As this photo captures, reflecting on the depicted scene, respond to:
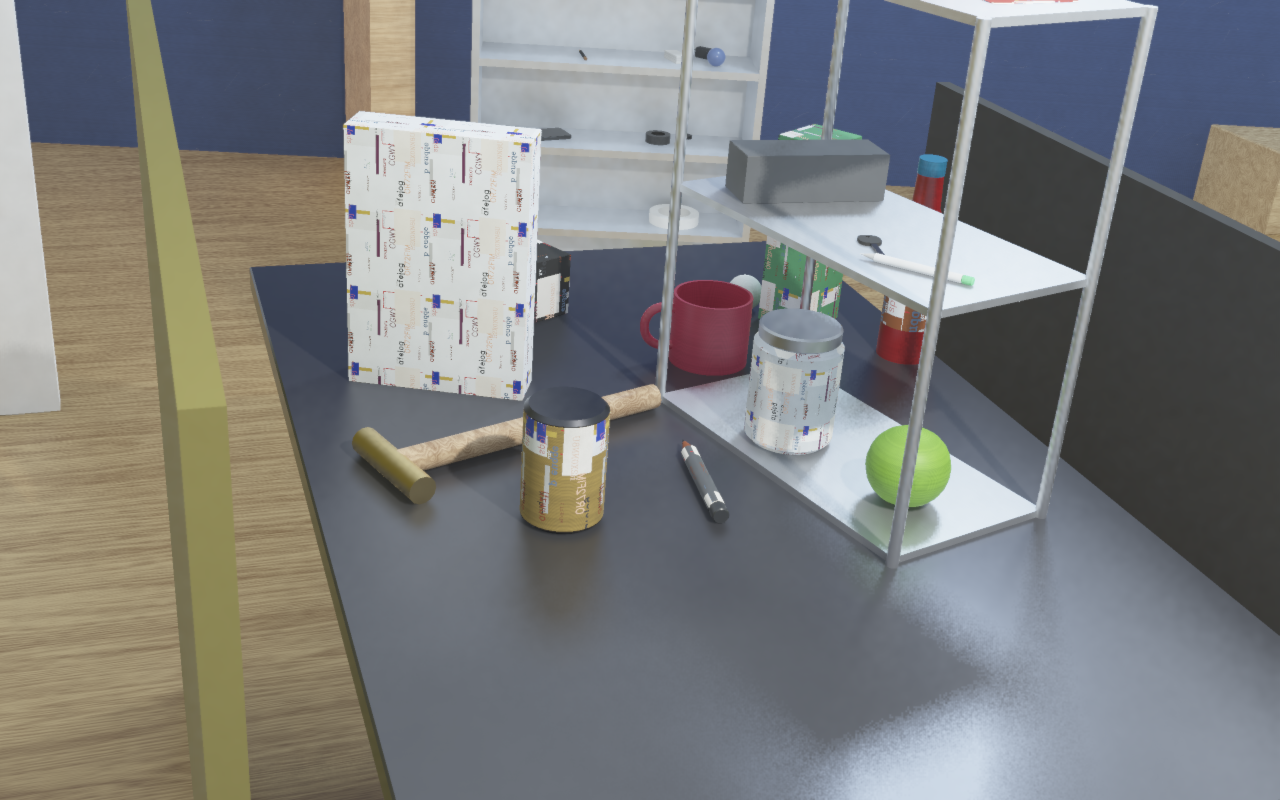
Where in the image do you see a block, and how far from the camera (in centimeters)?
(806, 171), 135.7 centimeters

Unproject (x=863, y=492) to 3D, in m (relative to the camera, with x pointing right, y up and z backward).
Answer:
(0.207, -0.086, -1.339)

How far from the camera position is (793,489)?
1338 millimetres

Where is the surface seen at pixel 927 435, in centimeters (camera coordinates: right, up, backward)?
(25.8, -3.2, -129.8)

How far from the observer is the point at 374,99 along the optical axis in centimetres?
377.8

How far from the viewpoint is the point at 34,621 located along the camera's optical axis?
2.121 m

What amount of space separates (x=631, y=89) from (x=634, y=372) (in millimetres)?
1845

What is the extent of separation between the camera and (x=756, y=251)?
1.943 m

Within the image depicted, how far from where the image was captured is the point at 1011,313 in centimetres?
185.2

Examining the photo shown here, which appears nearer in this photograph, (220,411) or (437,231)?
(220,411)

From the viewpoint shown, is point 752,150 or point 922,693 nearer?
point 922,693

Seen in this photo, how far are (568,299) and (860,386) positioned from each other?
361 mm

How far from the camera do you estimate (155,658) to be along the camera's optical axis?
2061 millimetres

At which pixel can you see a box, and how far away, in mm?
(441, 253), 1421 mm

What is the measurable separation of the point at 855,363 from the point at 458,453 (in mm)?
510

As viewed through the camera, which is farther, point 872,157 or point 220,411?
point 872,157

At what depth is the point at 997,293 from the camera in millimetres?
1185

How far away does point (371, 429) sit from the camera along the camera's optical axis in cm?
134.6

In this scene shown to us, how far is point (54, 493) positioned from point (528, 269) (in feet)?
4.538
